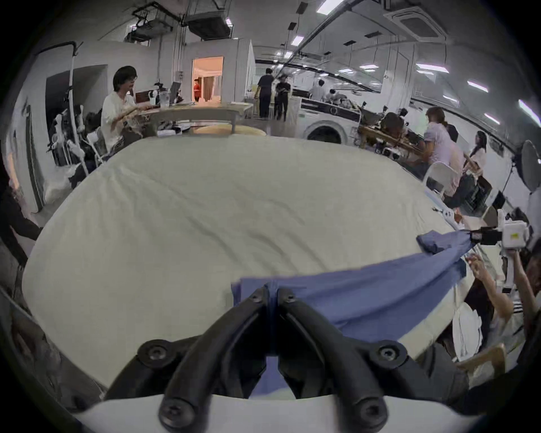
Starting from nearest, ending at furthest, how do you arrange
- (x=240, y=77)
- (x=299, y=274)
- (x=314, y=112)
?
(x=299, y=274)
(x=314, y=112)
(x=240, y=77)

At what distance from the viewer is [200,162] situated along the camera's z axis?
500mm

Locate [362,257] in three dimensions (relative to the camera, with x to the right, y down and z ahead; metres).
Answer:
(0.180, 0.078, 0.276)

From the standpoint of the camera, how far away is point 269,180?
450mm

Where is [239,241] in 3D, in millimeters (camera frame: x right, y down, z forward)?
(-54, 42, 271)

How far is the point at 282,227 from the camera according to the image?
31.2 centimetres

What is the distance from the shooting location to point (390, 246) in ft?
1.00

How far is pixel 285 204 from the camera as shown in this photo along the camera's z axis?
36.8 centimetres

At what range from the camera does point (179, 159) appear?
1.651 ft

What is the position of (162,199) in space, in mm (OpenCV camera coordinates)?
(-259, -42, 326)

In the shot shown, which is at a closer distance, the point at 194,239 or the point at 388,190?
the point at 194,239

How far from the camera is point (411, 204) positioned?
0.50 m

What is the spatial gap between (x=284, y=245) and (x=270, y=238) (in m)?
0.03

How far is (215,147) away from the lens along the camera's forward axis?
64.3 centimetres

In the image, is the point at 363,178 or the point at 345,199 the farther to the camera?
the point at 363,178

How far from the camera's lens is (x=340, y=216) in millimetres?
362

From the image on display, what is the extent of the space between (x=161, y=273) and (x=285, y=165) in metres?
0.49

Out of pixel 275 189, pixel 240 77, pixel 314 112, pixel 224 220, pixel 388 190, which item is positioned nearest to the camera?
pixel 224 220

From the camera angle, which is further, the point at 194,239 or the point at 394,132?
the point at 394,132

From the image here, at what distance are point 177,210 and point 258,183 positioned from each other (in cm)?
22.0

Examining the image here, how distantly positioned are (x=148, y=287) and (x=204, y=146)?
2.077 feet

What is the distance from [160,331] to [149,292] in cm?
6.1

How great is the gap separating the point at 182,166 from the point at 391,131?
1834 mm
